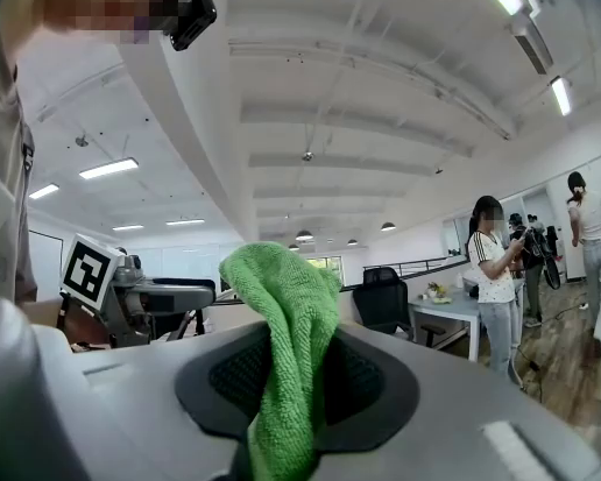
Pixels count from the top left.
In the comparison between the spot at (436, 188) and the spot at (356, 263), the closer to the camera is the spot at (436, 188).
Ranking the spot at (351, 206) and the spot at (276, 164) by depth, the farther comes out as the spot at (351, 206).
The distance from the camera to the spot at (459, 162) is 12 ft.
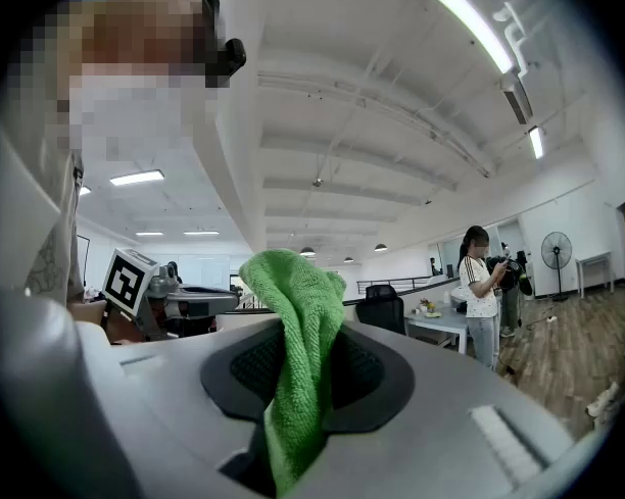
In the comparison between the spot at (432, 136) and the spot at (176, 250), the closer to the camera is the spot at (432, 136).
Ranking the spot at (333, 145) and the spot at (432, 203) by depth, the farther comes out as the spot at (432, 203).
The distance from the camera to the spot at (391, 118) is 6 ft.
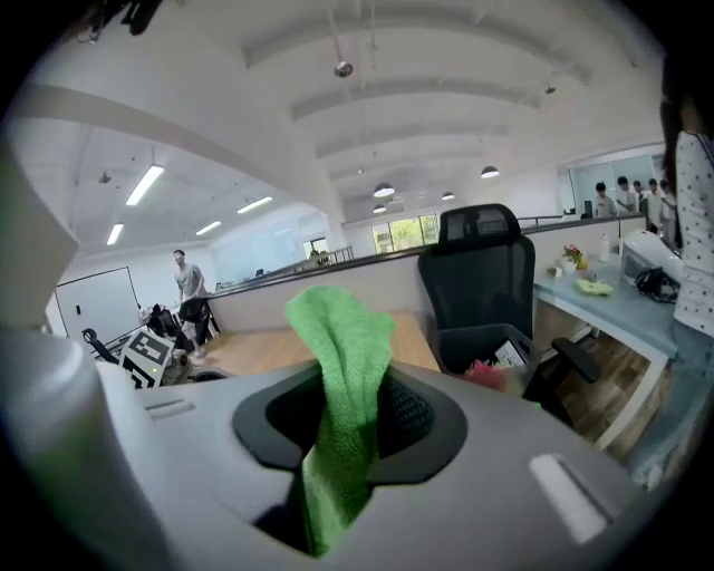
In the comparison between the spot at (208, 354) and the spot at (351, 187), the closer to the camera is the spot at (208, 354).
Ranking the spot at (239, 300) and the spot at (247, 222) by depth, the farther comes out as the spot at (247, 222).
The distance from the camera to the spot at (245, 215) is 16 ft.
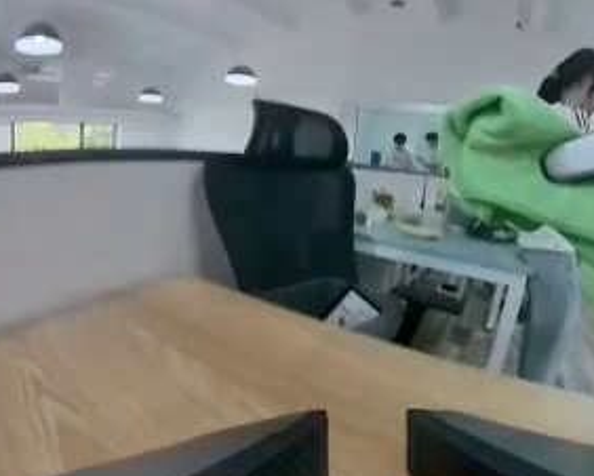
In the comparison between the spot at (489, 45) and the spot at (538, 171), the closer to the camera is the spot at (538, 171).
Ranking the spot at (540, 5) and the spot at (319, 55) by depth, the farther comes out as the spot at (319, 55).
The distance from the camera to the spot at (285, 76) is 19 ft.
